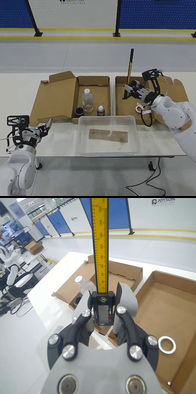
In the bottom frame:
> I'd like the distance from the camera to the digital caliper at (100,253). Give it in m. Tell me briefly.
Around 0.09 m.
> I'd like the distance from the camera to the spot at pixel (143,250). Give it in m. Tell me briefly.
Around 1.70 m.
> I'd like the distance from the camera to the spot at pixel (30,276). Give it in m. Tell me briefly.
Around 2.34 m.
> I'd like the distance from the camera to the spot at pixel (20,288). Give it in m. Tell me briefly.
Around 2.21 m.
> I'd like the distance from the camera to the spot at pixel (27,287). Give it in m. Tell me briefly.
Around 2.34 m.
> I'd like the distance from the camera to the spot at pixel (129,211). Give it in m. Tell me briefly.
Around 1.83 m.
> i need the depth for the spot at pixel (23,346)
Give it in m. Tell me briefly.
Its depth is about 1.53 m.
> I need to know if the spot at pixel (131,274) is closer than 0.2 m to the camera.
No
